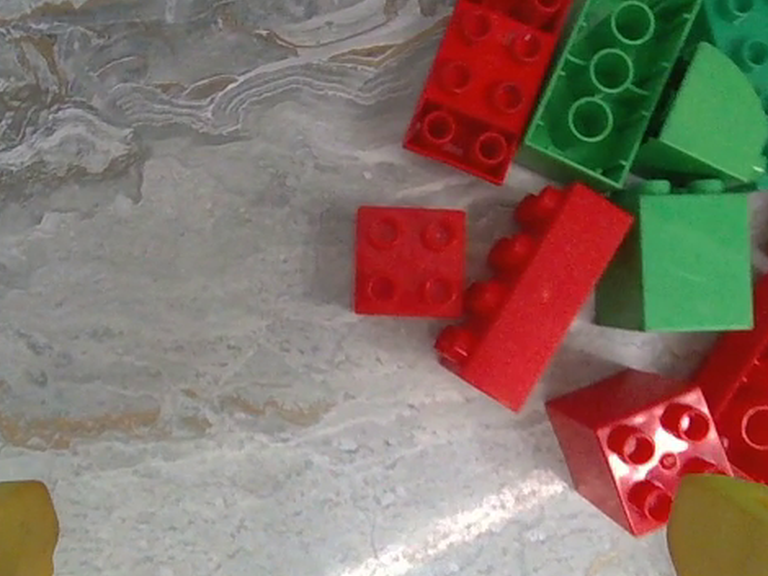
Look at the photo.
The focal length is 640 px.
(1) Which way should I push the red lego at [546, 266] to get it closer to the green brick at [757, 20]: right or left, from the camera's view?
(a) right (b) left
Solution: a
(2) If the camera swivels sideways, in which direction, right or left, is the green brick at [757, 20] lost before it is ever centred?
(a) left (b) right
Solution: a
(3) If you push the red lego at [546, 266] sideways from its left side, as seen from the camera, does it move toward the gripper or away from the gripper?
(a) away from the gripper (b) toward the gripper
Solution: a
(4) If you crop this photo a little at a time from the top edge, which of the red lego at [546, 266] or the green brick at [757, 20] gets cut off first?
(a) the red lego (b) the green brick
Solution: b
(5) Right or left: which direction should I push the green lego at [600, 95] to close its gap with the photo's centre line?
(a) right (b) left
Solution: b
